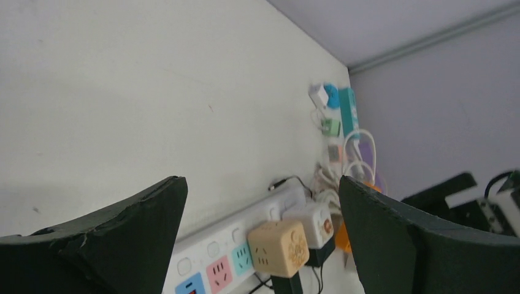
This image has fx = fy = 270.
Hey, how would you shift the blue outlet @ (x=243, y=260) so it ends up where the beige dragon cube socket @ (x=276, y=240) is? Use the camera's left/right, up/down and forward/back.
4.5 centimetres to the right, then 3.4 centimetres up, then 2.1 centimetres back
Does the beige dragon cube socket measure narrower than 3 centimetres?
No
